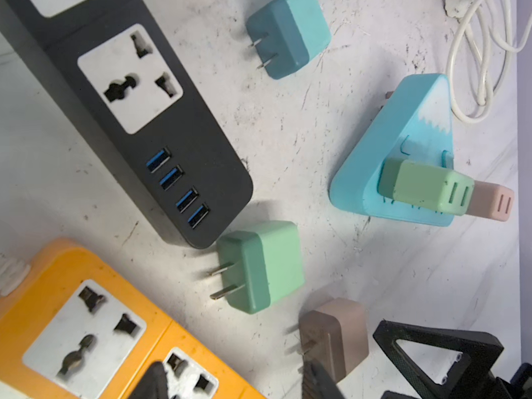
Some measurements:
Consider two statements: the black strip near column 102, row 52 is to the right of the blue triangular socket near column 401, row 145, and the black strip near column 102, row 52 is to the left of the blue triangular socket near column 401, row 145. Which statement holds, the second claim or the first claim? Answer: The second claim
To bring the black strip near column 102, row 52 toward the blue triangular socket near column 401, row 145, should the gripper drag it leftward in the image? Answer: No
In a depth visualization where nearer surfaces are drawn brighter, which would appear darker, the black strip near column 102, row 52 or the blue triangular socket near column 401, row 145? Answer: The blue triangular socket
